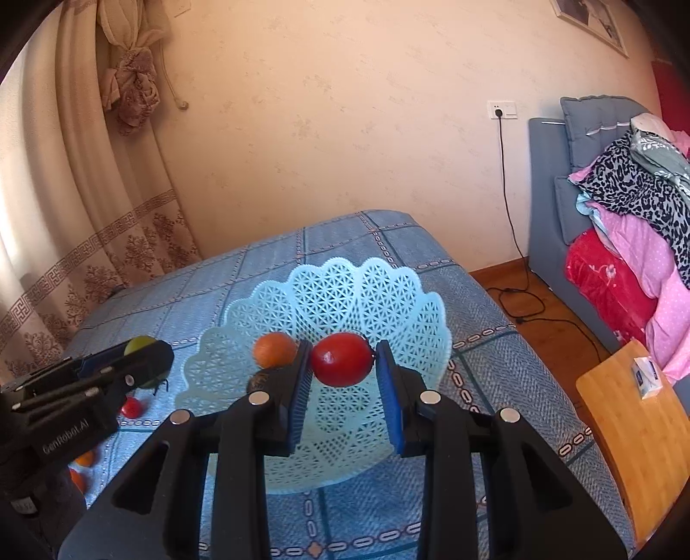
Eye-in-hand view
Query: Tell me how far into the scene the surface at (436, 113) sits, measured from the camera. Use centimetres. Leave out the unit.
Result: 91.0
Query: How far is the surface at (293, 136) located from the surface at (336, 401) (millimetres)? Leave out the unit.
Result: 1027
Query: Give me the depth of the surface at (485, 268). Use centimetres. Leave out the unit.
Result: 132.9
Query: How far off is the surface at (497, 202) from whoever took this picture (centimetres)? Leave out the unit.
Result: 113.0
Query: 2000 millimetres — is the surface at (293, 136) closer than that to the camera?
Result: yep
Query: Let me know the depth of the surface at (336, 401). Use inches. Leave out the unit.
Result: 7.5
